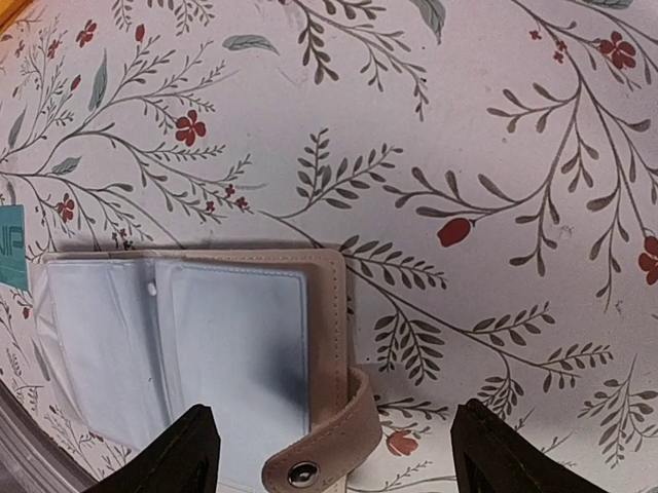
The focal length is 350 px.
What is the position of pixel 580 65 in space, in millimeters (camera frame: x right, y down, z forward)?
(85, -61, 87)

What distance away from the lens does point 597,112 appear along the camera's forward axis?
8.8 centimetres

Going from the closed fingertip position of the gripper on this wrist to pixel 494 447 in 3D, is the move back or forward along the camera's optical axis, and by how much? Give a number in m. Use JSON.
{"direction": "back", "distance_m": 0.024}

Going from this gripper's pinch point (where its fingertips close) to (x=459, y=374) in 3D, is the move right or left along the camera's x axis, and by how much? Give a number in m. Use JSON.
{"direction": "right", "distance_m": 0.042}

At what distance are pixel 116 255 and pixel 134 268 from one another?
0.015m

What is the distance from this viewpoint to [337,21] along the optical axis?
4.12 inches

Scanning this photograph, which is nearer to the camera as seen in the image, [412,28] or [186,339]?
[412,28]

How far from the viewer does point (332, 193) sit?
111 millimetres

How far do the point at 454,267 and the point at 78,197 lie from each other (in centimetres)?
16.9

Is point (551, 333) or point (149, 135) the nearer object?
point (551, 333)

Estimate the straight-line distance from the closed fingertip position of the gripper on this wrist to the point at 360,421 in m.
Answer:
0.011

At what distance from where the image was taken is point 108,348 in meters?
0.132

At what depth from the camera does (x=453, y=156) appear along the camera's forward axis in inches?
4.00

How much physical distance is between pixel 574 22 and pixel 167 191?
166 mm

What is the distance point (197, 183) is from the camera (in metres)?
0.123

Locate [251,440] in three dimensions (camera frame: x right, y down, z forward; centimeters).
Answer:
(-3.3, 8.1, 12.8)

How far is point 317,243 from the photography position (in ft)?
0.376

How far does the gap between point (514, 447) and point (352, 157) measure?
94mm

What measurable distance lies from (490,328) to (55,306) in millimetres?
190

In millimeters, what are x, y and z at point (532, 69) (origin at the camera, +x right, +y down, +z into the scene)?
(66, -57, 92)

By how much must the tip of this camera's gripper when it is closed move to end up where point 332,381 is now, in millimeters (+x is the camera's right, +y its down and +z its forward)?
(-1, -5, 21)

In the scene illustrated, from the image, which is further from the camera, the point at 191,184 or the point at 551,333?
the point at 191,184

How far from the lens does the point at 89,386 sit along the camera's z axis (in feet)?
0.451

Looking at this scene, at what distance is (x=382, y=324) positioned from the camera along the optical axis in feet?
0.367

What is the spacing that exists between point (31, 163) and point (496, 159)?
235mm
